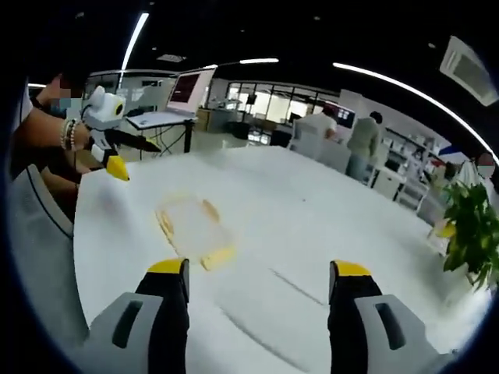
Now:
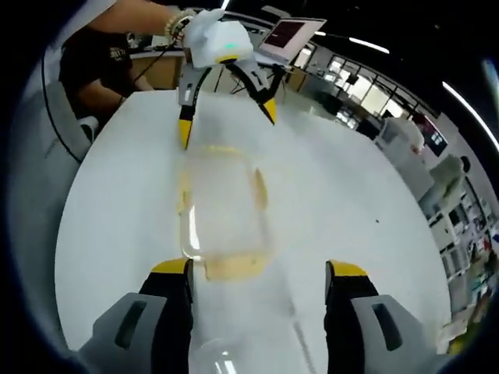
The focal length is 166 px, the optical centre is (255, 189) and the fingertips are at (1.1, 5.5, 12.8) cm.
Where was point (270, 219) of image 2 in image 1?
[226, 226]
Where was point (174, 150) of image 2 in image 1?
[138, 208]
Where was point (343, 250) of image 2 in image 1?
[289, 230]
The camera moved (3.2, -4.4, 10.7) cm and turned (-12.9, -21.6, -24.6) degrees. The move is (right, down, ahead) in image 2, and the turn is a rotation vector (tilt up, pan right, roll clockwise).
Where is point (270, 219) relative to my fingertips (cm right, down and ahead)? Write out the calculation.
Same point in image 1: (226, 226)
Lens distortion: small
Without the rotation = (226, 226) rotated by (12.9, 21.6, 24.6) degrees = (283, 187)
Shift in y = 187 - 219 = -32 px
Pixels from centre = 187 - 189 = -2 px
Depth = (focal length · move down - pixels from centre · move ahead) / shift = (166 · (-4.4) - (-2) · 10.7) / (-32) = (-730.4 - (-21.4)) / (-32) = -709 / (-32) = 22.2 cm
Right of the camera = (x - centre x) · depth / focal length = (270 - 255) · 22.2 / 166 = 2.0 cm
Down from the camera = (y - centre y) · depth / focal length = (219 - 189) · 22.2 / 166 = 4.0 cm
From the fingertips = (right, down, depth) - fingertips = (2.0, 4.0, 22.2) - (1.1, 5.5, 12.8) = (0.9, -1.5, 9.4) cm
Between the fingers? no
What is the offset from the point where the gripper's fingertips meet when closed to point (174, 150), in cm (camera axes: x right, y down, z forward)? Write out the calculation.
Same point in image 1: (138, 208)
Lens distortion: too large to triangulate
Depth ≈ 24.6 cm
Right of the camera ≈ -13.6 cm
Down from the camera ≈ -6.5 cm
From the fingertips = (right, down, depth) - fingertips = (-13.6, -6.5, 24.6) - (1.1, 5.5, 12.8) = (-14.7, -12.0, 11.8) cm
Between the fingers? no
